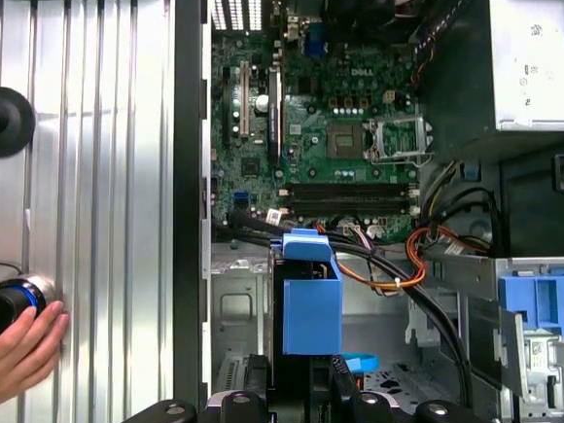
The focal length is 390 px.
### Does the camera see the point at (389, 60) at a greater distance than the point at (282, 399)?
yep

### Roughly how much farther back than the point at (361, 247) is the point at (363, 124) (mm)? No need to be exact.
71mm

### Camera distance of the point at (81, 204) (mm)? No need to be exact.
451mm

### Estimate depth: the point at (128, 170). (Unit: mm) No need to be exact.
456mm

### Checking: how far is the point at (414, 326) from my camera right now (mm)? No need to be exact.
402mm

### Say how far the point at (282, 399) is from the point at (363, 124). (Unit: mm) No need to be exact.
375mm

